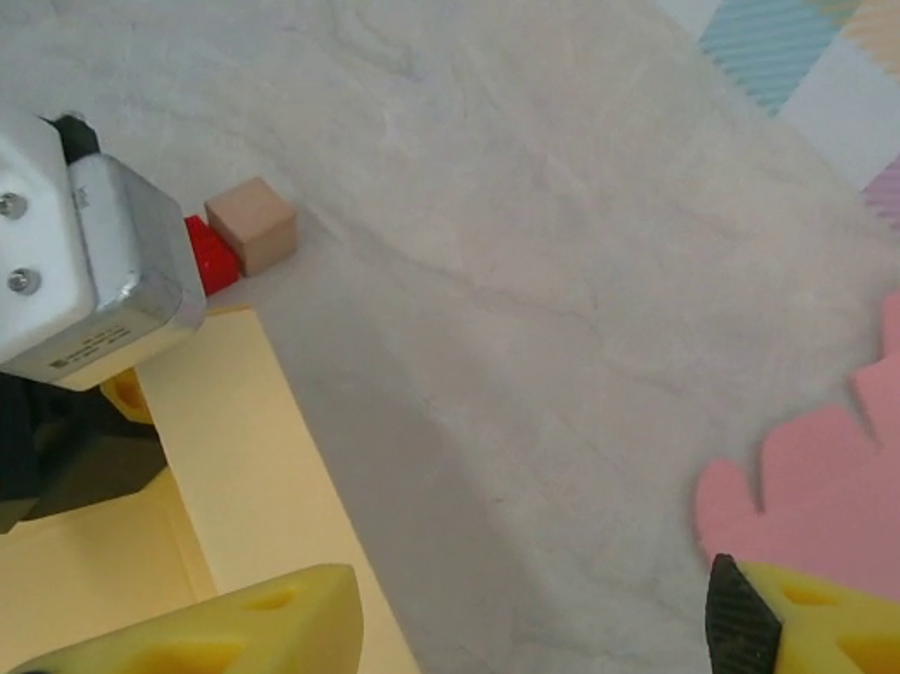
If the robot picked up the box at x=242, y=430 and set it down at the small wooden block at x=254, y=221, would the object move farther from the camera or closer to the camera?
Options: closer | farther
farther
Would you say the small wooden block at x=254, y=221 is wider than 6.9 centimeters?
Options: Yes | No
No
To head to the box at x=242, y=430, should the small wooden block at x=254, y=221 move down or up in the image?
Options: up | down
down
